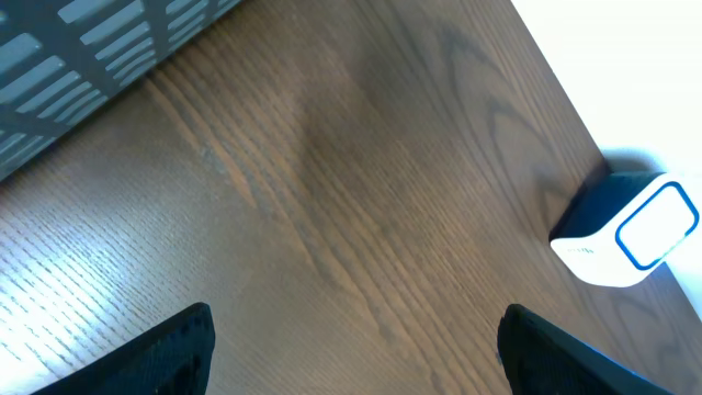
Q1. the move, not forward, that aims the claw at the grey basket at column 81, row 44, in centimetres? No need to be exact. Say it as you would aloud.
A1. ten centimetres left; seven centimetres up

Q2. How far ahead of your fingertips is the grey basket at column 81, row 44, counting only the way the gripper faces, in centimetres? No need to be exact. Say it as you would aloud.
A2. seven centimetres

